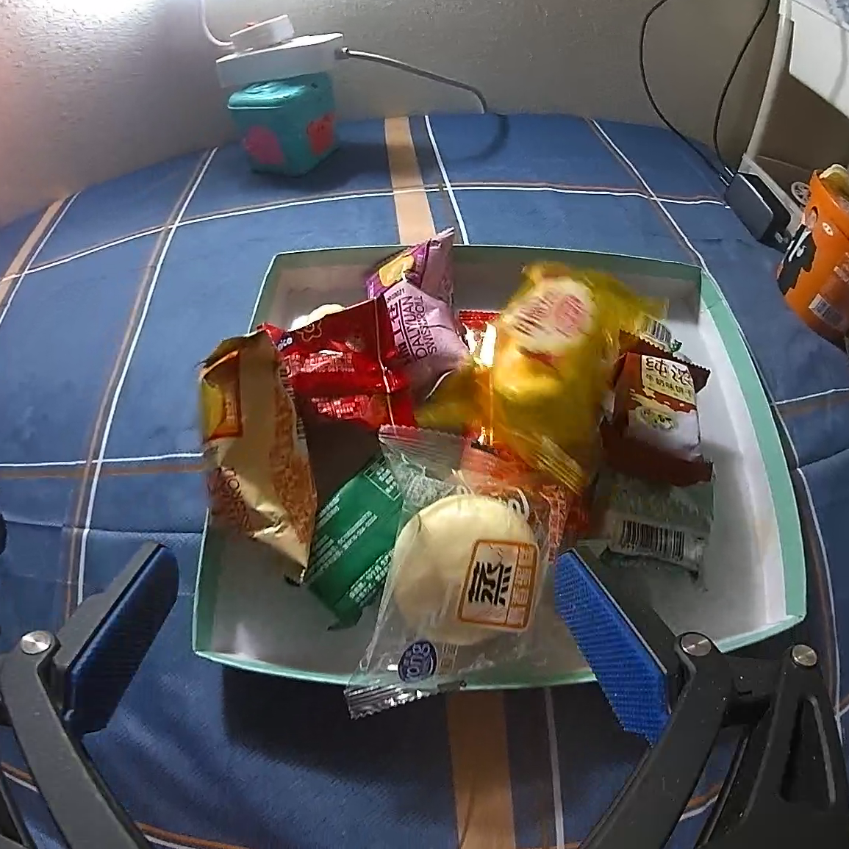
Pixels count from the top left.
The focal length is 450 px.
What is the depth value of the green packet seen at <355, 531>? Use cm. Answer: ~18.0cm
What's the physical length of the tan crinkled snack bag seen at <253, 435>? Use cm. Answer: ~8.0cm
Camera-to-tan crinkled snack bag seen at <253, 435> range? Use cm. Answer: ~16.9cm
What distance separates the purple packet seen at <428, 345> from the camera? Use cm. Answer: ~20.0cm
